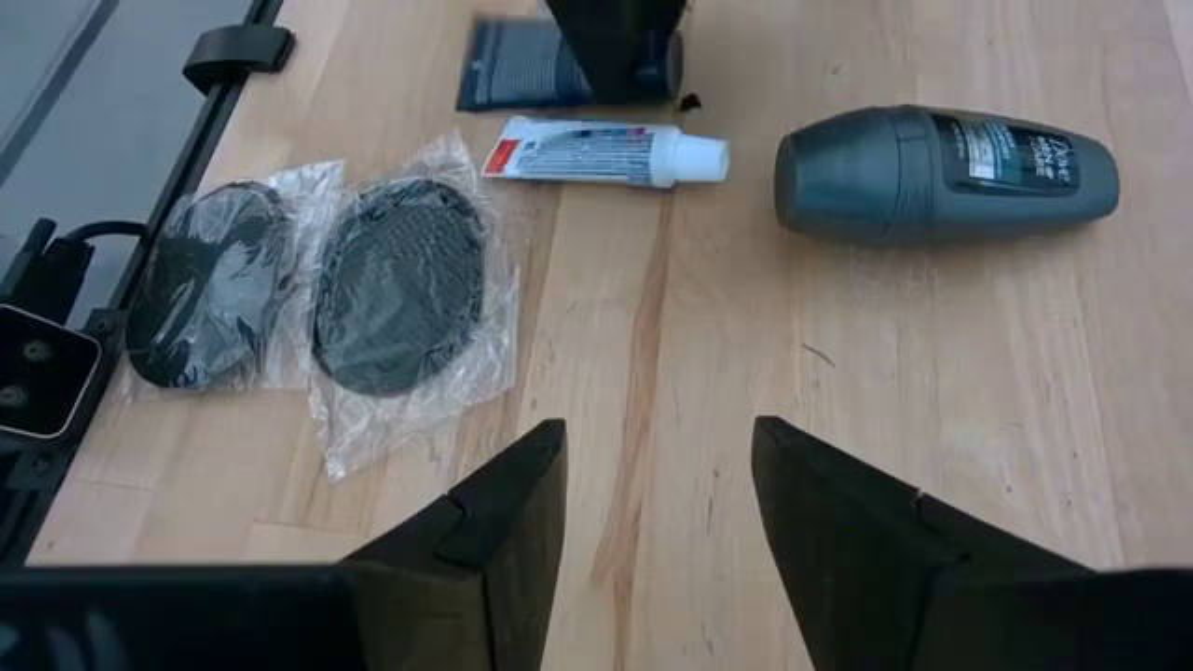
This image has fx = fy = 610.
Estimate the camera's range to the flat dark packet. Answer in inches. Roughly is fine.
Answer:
Estimated at 11 inches.
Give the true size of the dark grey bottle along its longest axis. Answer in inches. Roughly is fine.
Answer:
It's 4 inches long.
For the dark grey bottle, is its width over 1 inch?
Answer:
yes
